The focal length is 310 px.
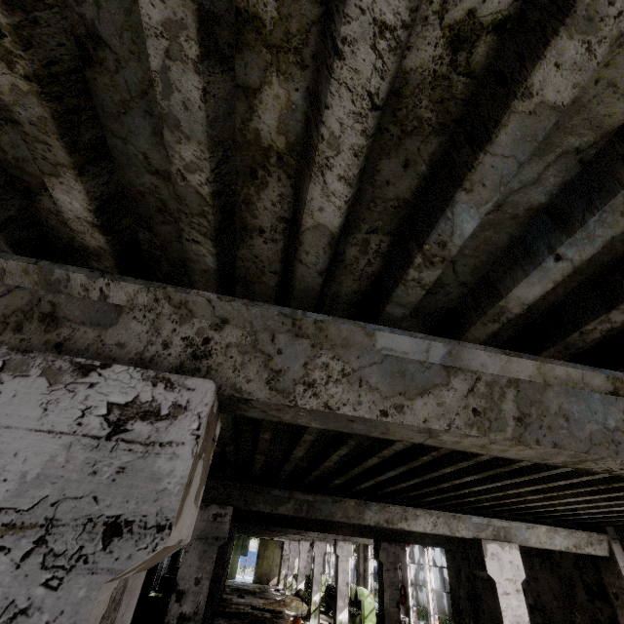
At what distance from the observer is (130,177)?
1.40 meters

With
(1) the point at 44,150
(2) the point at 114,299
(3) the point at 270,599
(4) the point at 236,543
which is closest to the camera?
(1) the point at 44,150

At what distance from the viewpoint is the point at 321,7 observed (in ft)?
2.95

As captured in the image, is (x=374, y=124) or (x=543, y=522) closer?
(x=374, y=124)

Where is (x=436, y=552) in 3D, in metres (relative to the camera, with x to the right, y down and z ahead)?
(11.65, 22.52, 29.23)

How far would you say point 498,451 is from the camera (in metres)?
1.67

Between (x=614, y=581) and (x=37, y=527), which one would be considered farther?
(x=614, y=581)

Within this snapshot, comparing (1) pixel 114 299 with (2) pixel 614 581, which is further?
(2) pixel 614 581

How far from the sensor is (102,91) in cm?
113

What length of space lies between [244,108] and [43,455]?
4.50ft

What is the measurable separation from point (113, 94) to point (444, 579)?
124ft

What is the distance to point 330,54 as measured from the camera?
0.89 m

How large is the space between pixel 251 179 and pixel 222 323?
25.7 inches

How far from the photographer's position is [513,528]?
678cm

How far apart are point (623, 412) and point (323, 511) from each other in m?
6.04

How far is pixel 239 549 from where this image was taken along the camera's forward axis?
3494 cm

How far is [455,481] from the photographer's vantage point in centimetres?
493

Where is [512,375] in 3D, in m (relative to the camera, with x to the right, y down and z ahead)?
(1.03, 0.33, 1.60)

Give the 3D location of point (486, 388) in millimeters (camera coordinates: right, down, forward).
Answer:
(876, 385, 1571)

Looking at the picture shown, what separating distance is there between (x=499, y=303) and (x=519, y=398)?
49 centimetres

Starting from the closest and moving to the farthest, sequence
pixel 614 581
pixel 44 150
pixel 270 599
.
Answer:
pixel 44 150 < pixel 614 581 < pixel 270 599

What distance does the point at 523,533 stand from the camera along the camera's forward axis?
6.79 m

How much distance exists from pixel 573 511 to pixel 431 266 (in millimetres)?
7691
